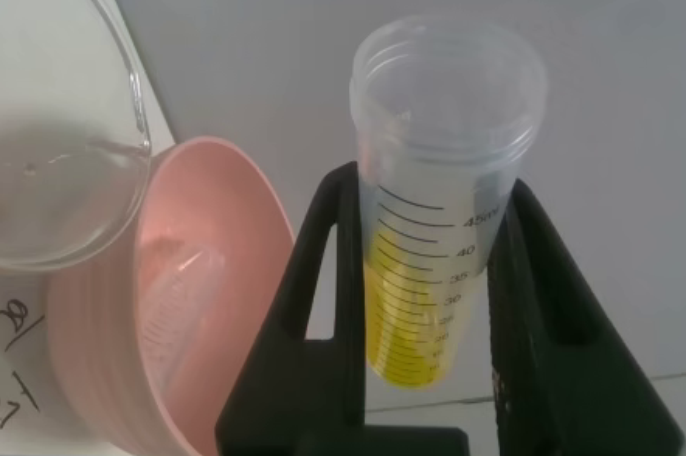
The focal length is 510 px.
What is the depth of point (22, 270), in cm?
19.6
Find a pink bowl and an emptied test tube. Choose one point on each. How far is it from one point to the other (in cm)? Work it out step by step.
Pink bowl: at (213, 208), depth ≈ 27.7 cm
Emptied test tube: at (422, 208), depth ≈ 10.2 cm
Difference across the image ≈ 10.0 cm
Depth difference = 27.7 - 10.2 = 17.5 cm
Straight-line distance = sqrt(difference across the image^2 + depth difference^2) = sqrt(10.0^2 + 17.5^2) = 20.2 cm
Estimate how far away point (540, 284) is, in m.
0.09
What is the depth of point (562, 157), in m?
0.31
